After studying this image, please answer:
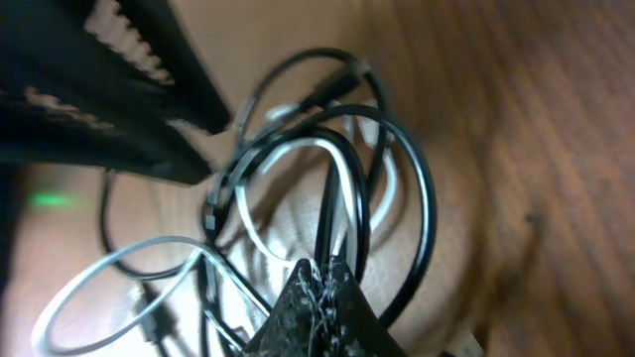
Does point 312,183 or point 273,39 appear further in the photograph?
point 273,39

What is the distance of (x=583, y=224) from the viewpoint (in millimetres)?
129

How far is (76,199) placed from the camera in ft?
0.944

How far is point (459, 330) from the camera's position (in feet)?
0.454

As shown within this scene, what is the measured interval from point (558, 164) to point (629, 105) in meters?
0.035

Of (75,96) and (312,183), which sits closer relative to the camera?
(75,96)

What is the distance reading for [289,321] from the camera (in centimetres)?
6.2

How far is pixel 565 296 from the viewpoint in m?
0.126

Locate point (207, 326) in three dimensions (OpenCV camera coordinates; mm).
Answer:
(-65, 91, 195)

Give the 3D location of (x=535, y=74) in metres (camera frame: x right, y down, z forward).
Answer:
(0.104, -0.048, 0.150)

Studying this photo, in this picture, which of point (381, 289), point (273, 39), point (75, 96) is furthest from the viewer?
point (273, 39)

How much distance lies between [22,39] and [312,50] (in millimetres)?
164

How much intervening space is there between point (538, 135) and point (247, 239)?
0.531ft

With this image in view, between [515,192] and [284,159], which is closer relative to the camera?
[515,192]

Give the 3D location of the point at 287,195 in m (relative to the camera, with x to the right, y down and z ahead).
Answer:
(-0.016, 0.011, 0.192)

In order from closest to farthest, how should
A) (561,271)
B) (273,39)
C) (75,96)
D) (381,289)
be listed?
(75,96) → (561,271) → (381,289) → (273,39)

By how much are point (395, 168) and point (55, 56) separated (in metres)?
0.141

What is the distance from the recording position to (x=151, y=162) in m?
0.106

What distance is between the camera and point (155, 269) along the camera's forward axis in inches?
8.85

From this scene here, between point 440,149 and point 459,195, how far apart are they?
25mm

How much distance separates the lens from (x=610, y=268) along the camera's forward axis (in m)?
0.123

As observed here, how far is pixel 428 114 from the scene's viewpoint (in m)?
0.168

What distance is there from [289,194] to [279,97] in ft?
0.220
